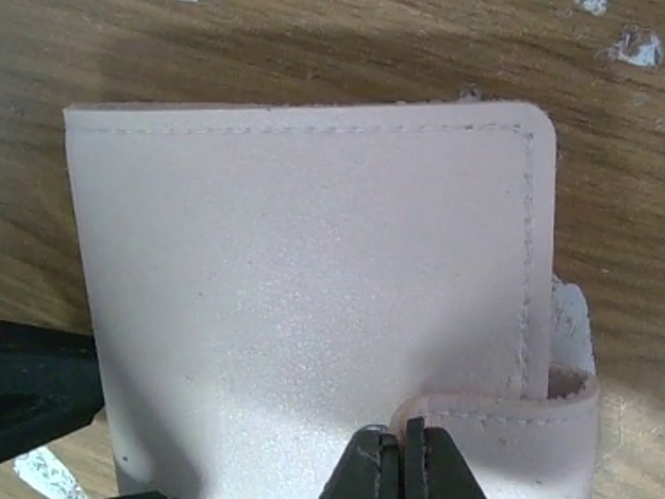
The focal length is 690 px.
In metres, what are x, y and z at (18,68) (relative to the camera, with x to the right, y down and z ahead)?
(-0.056, -0.033, 0.129)

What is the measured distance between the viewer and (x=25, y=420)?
132 mm

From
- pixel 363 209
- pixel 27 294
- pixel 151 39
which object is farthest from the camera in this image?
pixel 27 294

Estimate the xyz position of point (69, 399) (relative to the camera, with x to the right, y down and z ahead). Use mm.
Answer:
(-48, 27, 132)

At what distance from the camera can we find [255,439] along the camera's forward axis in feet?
0.378

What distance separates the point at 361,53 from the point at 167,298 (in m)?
0.050

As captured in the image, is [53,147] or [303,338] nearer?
[303,338]

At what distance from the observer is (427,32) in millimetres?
101

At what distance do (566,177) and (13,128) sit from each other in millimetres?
101

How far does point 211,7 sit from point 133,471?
82 millimetres

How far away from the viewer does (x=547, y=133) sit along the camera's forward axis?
87mm

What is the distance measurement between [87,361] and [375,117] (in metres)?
0.072

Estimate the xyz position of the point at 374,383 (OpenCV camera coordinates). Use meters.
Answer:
(0.006, 0.020, 0.104)

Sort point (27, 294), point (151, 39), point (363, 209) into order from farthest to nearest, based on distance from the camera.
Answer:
point (27, 294) > point (151, 39) > point (363, 209)

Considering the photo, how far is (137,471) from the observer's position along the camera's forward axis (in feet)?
0.421

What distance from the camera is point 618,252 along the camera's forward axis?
3.98 inches

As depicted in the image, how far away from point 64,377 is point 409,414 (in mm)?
64

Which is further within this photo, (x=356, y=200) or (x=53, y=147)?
(x=53, y=147)

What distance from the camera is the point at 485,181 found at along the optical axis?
9.1cm

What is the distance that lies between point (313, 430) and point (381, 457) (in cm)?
2.9

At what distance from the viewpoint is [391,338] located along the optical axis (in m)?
0.101

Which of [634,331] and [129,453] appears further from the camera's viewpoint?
[129,453]

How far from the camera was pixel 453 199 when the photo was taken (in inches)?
3.64
